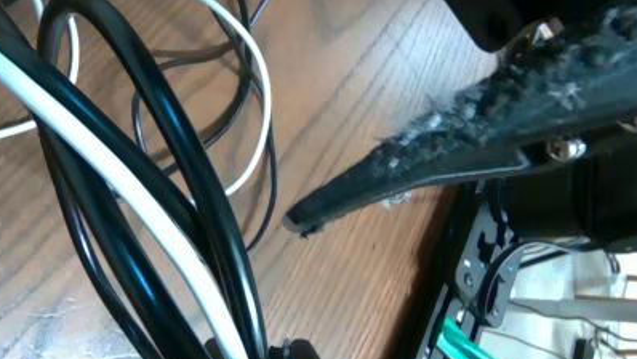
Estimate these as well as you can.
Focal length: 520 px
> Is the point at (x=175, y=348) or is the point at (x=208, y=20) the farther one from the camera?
the point at (x=208, y=20)
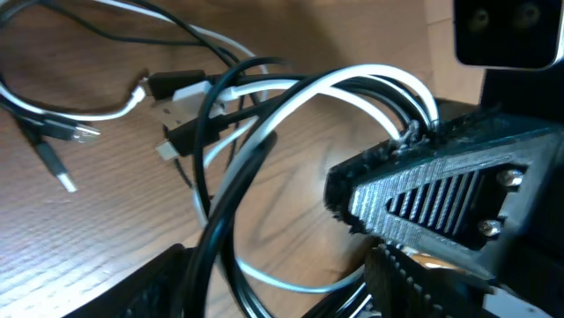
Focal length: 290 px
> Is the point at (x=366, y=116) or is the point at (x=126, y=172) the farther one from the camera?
the point at (x=366, y=116)
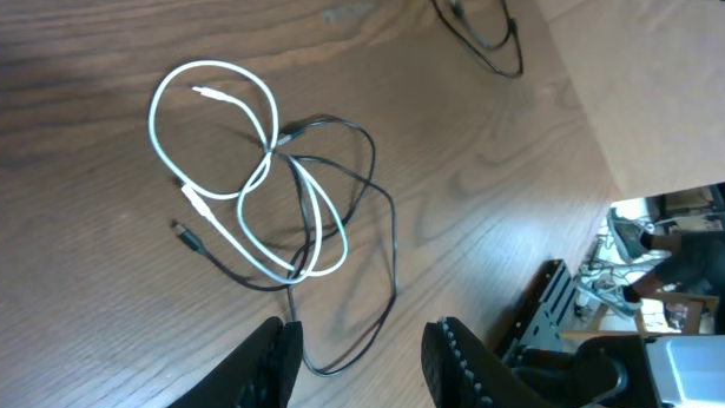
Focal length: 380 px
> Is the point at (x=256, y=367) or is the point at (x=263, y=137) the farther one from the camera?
the point at (x=263, y=137)
